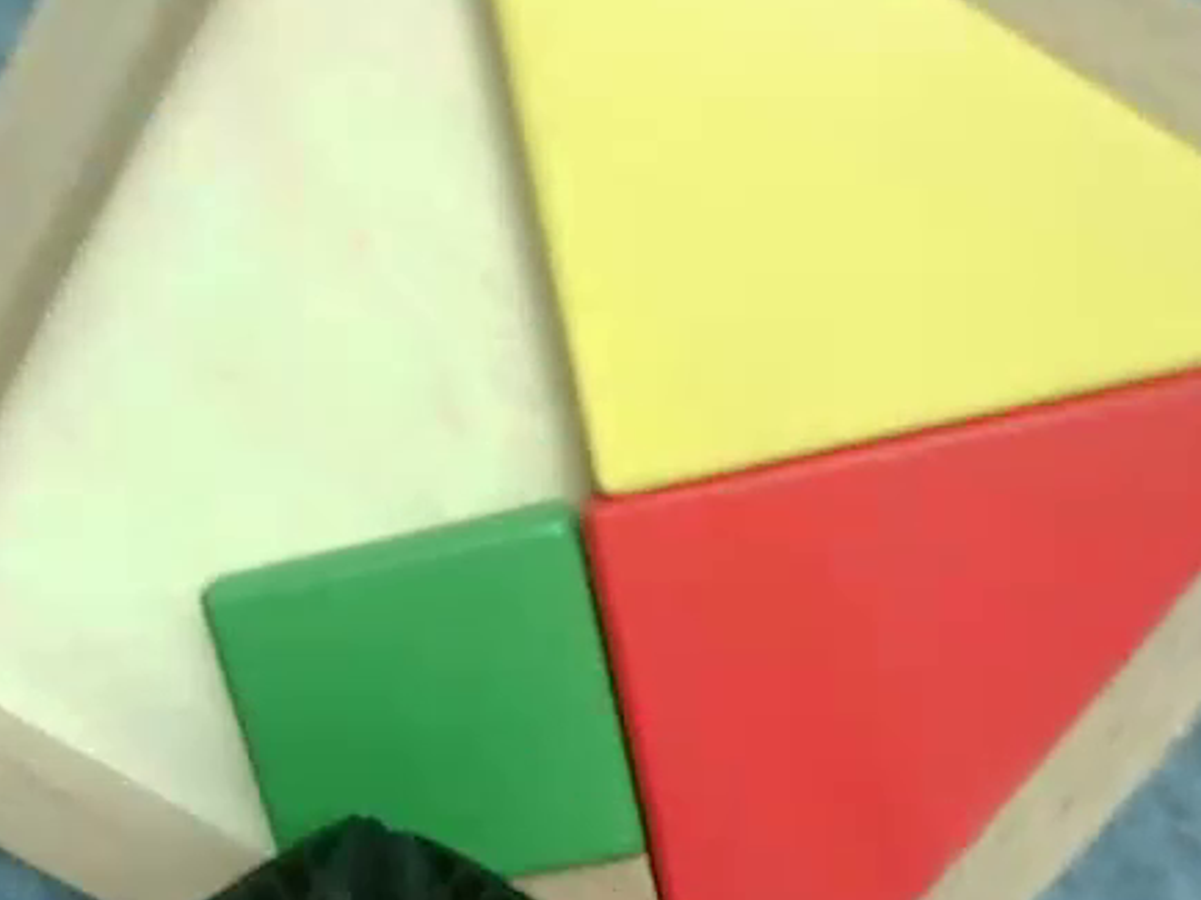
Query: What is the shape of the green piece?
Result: Square
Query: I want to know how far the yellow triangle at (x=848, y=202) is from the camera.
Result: 10.3 cm
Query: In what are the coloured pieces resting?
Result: A wooden tray
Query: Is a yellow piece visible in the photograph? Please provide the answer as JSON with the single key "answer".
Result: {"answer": "yes"}
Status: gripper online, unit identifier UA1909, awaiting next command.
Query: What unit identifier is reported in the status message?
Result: UA1909
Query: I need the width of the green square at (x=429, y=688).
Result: 3.5 cm
